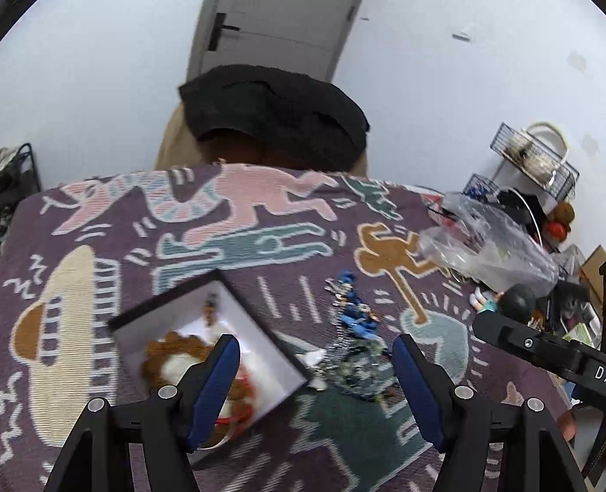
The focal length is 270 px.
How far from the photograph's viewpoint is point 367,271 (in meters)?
0.35

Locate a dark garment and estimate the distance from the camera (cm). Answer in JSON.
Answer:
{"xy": [273, 112], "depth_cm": 57.6}

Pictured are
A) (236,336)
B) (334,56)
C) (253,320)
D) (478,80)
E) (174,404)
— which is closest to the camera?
(174,404)

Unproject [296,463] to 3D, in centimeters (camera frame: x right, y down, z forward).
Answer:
(-0.8, 16.7, 15.8)

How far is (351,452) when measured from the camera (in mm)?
172

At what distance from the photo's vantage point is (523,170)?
548 mm

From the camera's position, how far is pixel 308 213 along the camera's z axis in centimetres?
41.4

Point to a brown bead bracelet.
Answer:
(172,352)

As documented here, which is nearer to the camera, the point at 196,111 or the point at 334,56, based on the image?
the point at 196,111

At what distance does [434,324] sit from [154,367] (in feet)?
1.04

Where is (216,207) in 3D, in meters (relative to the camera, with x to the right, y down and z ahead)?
(-0.122, -0.055, 0.366)

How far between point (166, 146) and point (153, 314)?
480mm

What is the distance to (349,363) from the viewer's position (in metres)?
0.24

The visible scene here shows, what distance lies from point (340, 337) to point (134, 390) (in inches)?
8.00

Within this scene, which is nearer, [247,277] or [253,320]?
[253,320]

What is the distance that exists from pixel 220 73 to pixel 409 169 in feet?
2.90

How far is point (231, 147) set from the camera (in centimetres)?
57.7

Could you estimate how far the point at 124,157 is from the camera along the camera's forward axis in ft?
4.35

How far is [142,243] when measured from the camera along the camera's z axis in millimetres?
283
